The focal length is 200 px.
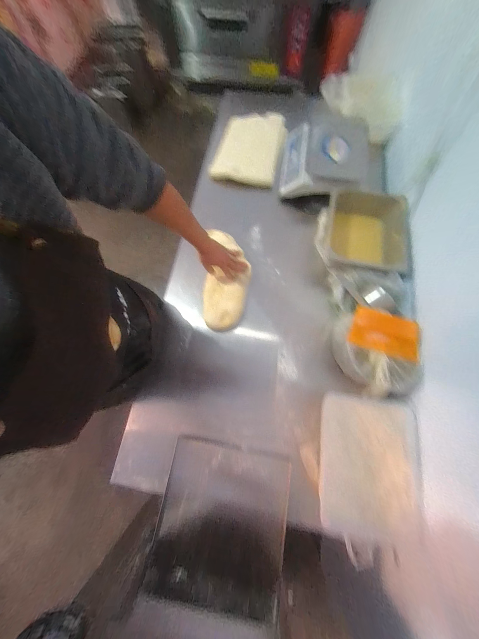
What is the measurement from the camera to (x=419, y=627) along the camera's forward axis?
18.40 inches

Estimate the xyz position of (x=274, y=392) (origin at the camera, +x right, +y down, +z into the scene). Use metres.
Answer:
(0.120, 0.251, 0.695)

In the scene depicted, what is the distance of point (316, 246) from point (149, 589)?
1.106m

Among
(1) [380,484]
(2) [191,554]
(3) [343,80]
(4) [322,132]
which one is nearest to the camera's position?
(1) [380,484]

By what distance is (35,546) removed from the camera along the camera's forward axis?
1283mm

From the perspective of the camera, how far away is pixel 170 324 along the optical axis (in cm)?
70.8

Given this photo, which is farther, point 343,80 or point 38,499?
point 38,499

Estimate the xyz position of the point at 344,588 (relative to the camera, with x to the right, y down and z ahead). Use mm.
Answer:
(286, 731, 551)

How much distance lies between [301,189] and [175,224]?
595mm

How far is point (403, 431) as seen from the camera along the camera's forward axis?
54.9cm

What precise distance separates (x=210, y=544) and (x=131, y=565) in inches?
9.13

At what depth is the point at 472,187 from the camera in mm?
645

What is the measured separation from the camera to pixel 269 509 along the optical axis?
0.716 metres

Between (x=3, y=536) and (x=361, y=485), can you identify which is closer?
(x=361, y=485)

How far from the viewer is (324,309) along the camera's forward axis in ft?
2.346

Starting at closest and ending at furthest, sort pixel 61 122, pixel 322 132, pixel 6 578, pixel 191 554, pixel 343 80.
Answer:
pixel 61 122
pixel 191 554
pixel 322 132
pixel 343 80
pixel 6 578

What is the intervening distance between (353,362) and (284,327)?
0.829ft

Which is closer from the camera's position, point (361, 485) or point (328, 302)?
point (361, 485)

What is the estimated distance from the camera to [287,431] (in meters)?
0.624

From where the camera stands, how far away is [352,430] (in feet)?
1.895

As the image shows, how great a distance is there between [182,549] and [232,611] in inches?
7.63

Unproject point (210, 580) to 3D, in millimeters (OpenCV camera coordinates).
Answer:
(-77, 679, 528)

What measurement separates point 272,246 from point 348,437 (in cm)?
69.8
